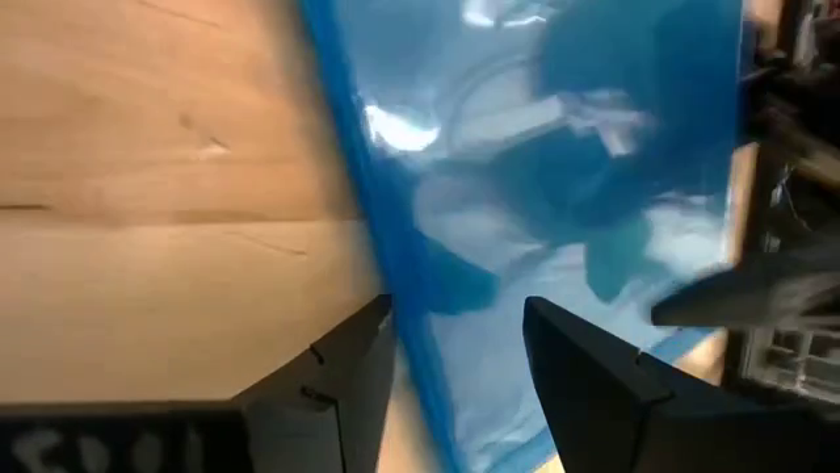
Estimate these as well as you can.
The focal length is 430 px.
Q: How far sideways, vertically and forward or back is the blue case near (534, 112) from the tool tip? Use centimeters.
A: The move is 2.5 cm to the right, 4.8 cm up and 4.5 cm forward.
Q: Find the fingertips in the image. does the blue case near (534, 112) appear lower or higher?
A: The blue case near (534, 112) is higher in the image.
